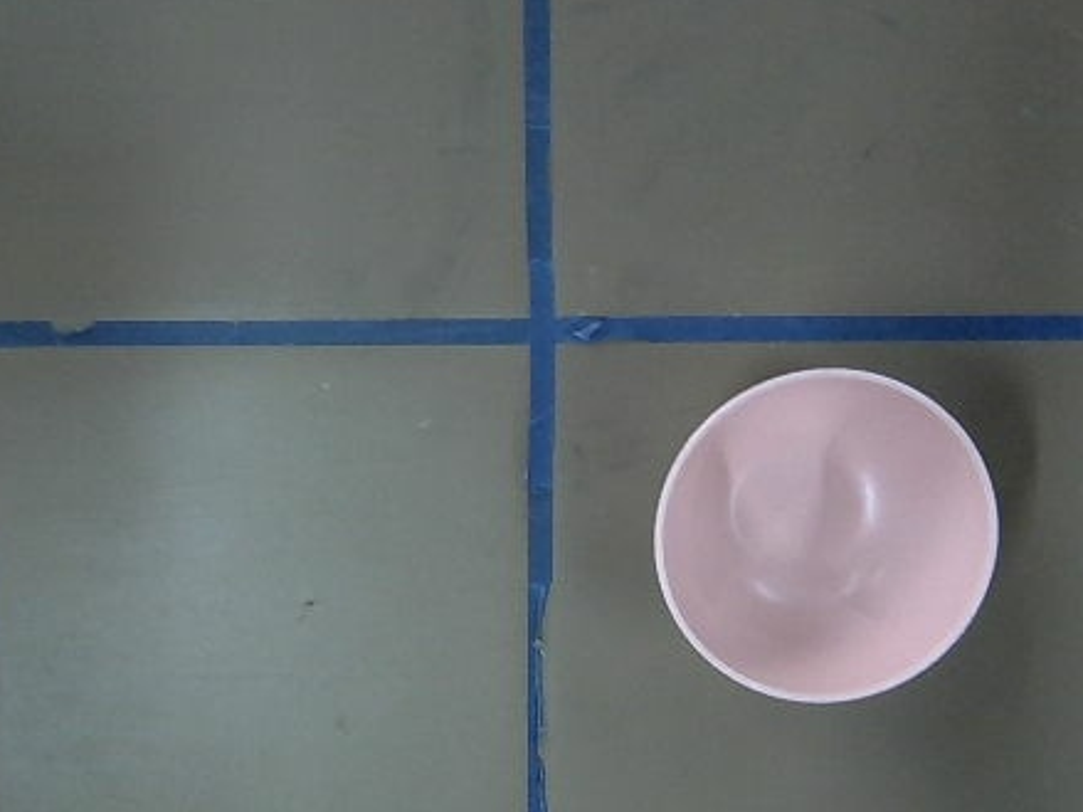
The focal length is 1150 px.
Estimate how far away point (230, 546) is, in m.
0.45
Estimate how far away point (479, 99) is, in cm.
42.4
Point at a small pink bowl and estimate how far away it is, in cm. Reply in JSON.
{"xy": [825, 539], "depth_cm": 44.7}
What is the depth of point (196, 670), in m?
0.46
